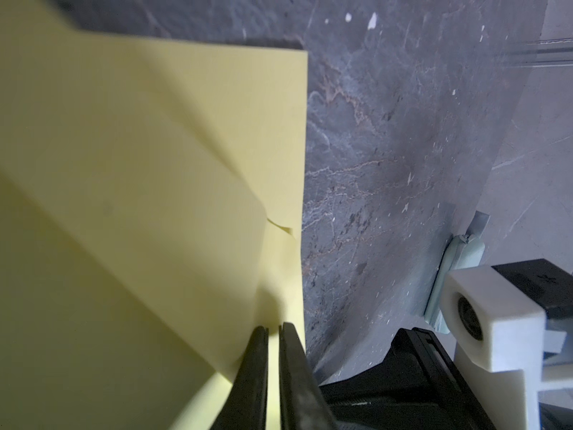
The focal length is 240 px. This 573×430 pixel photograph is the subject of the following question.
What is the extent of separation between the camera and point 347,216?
12.6cm

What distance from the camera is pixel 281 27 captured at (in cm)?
6.3

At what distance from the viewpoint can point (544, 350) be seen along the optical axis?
100 mm

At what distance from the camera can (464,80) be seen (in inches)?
7.70

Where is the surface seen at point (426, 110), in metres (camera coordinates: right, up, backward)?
(0.091, 0.063, -0.158)

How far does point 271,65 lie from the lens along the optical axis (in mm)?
64

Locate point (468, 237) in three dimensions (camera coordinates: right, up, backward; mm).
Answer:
(301, -34, -418)

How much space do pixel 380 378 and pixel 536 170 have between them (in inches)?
25.88

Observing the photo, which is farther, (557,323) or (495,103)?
(495,103)

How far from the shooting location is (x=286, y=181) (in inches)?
3.23

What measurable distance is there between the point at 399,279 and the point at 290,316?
7.03 inches

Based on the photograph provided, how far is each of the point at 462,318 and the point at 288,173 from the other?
0.11 metres

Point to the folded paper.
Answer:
[118, 178]

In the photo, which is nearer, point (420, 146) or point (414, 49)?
point (414, 49)

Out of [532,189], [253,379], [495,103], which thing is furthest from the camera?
[532,189]

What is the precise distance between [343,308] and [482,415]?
0.08 m

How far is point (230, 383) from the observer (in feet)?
0.31

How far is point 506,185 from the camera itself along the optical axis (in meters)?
0.58
